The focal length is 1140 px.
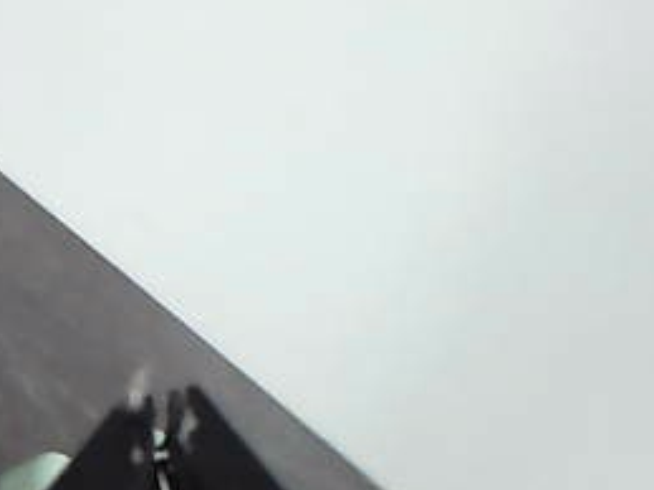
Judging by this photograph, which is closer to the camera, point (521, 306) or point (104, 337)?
point (104, 337)

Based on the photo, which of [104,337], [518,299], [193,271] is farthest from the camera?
[518,299]

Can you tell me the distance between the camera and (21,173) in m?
0.736

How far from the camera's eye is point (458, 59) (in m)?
0.772

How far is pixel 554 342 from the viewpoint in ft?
2.897

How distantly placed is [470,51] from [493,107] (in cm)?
4.4

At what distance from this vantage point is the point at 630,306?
0.883 m

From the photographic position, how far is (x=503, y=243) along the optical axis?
83.7cm

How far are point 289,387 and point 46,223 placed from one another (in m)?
0.229

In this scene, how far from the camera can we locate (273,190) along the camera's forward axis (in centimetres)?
78.1

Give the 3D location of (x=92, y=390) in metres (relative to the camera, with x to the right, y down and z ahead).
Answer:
(-0.123, 0.077, 0.602)

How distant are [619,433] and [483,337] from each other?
0.480 feet

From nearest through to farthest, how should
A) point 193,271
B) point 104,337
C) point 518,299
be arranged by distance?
point 104,337
point 193,271
point 518,299

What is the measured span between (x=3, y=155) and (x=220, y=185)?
0.147 metres

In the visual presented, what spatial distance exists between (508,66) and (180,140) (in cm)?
22.4

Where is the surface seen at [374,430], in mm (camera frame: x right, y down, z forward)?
(34, 138, 886)

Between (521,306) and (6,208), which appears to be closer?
(6,208)

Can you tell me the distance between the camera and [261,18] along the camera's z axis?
728mm

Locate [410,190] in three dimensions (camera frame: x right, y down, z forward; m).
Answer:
(0.057, -0.038, 0.803)

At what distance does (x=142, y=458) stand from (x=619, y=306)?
2.651 feet

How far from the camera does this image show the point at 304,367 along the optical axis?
2.785 ft

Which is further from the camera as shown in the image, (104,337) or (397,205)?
(397,205)

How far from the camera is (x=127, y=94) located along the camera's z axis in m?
0.729
